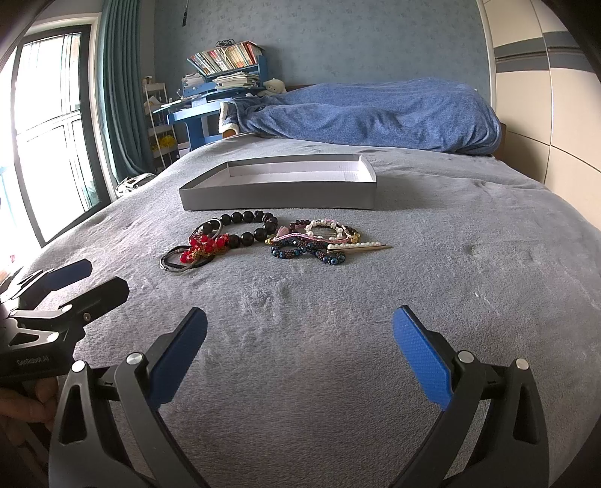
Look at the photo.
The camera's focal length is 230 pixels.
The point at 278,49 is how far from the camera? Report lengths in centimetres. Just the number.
137.8
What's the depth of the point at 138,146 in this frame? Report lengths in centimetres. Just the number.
158.2
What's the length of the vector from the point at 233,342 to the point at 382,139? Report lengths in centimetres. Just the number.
99.5
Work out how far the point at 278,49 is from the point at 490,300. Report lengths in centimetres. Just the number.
209.2
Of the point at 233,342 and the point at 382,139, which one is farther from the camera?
point at 382,139
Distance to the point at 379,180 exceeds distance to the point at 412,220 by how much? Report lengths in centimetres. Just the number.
14.4
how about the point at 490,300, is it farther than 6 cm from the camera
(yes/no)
yes
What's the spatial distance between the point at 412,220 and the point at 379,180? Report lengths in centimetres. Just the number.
17.1
